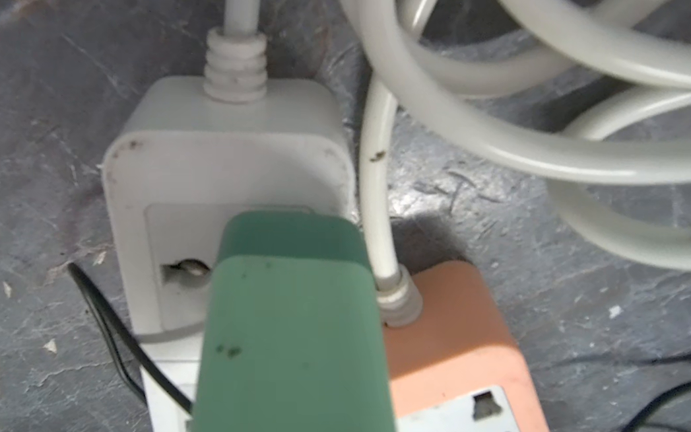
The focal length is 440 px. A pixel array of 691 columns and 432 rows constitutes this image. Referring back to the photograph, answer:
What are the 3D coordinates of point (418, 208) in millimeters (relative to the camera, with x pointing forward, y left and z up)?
(128, -19, 2)

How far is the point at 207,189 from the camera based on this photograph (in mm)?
86

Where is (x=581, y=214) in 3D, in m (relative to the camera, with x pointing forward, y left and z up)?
(0.102, -0.049, 0.000)

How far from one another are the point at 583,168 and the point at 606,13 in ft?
0.096

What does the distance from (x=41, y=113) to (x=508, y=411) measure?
0.140m

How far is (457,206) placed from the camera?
0.423 ft

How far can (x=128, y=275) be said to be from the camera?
0.090 metres

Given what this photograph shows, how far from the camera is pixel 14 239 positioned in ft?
0.375

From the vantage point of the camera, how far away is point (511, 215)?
0.434ft

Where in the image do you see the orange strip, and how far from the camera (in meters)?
(472, 415), 0.127 meters

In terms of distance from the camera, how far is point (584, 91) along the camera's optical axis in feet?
0.382

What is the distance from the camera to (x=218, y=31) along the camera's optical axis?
0.090 metres

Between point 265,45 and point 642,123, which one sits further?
point 642,123

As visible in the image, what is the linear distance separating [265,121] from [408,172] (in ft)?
0.154

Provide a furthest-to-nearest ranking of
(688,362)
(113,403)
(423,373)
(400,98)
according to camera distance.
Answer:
1. (688,362)
2. (113,403)
3. (423,373)
4. (400,98)

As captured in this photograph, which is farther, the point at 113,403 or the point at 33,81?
the point at 113,403

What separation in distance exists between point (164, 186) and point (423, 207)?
7.2 centimetres

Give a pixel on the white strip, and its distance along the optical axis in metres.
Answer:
(226, 160), 0.085 metres

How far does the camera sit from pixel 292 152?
8.7 cm

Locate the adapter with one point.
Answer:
(290, 394)
